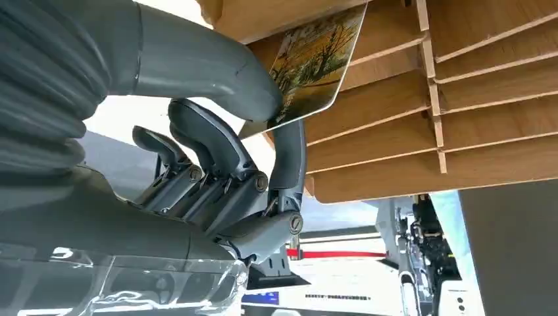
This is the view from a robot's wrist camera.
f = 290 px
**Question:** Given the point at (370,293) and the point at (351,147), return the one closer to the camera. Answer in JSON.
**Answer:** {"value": "point at (351,147)"}

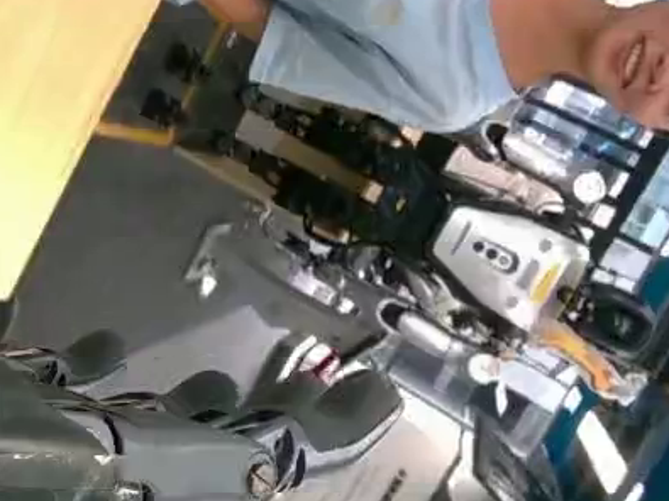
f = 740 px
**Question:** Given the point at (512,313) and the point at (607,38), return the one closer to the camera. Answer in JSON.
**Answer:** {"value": "point at (607,38)"}

